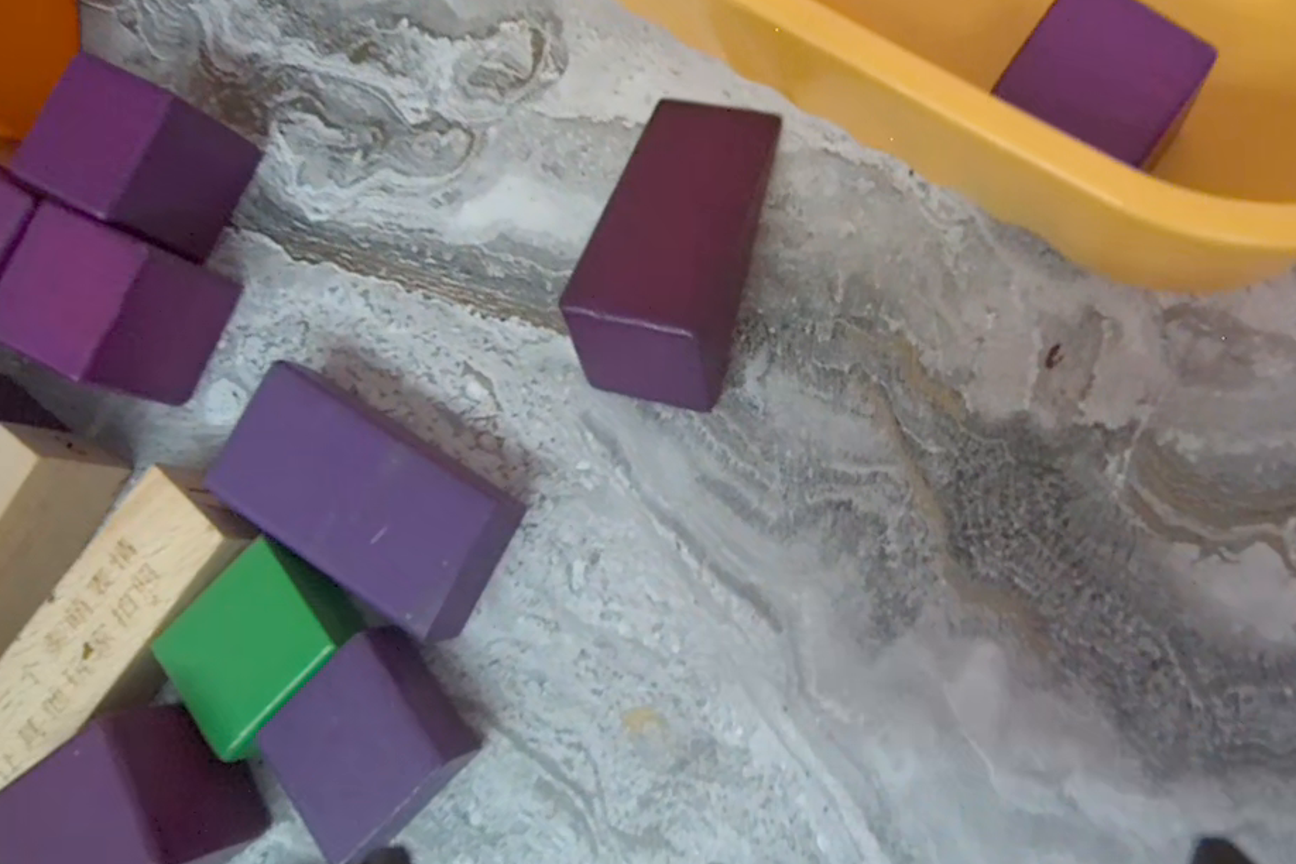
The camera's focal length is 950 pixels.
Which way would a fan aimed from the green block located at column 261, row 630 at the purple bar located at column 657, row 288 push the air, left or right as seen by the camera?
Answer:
right
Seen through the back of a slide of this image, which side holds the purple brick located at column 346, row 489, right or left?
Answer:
right
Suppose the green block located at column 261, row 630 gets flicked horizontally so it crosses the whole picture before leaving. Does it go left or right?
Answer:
right
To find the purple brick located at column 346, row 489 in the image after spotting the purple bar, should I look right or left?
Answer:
left
